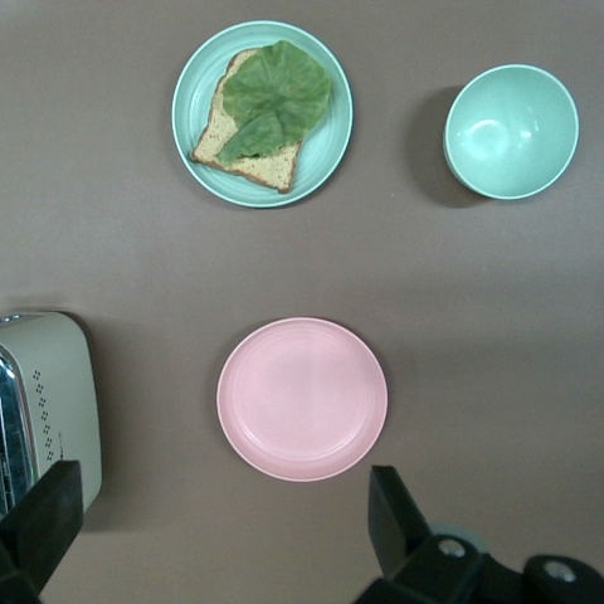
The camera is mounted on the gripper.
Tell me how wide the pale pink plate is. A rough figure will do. 8 inches.
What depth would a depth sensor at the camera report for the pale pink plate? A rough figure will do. 23 inches.
